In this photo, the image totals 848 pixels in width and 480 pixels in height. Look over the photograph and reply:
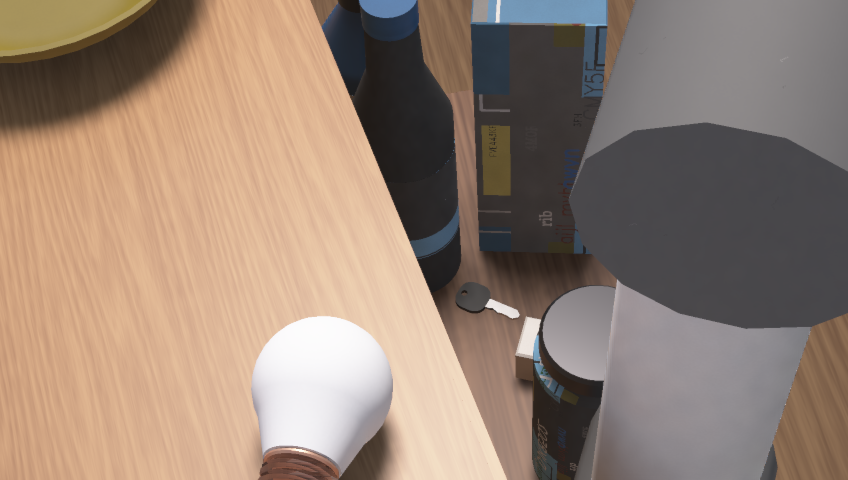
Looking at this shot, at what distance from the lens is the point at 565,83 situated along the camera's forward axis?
2.625ft

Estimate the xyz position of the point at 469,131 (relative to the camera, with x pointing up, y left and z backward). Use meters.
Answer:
(0.074, -0.031, -0.994)

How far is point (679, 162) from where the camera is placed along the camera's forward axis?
352 millimetres

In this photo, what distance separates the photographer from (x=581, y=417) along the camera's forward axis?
0.74 m

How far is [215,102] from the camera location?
59.8 centimetres

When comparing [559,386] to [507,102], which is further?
[507,102]

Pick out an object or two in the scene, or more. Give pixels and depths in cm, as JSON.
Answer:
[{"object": "key", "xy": [481, 301], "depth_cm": 90.8}]

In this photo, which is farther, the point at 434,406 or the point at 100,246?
the point at 100,246

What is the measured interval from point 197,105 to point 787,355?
0.881 feet

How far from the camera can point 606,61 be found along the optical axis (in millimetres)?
2116

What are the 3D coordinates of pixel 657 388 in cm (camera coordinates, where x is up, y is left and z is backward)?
(-4.8, -7.5, -46.7)

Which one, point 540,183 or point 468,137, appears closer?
point 540,183

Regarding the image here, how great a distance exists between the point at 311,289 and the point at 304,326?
0.206 ft

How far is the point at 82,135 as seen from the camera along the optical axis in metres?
0.59

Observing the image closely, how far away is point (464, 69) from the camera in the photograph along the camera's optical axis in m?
2.12

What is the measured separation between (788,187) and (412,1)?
0.42m

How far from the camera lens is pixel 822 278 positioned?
370mm

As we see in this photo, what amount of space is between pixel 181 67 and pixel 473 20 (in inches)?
8.17
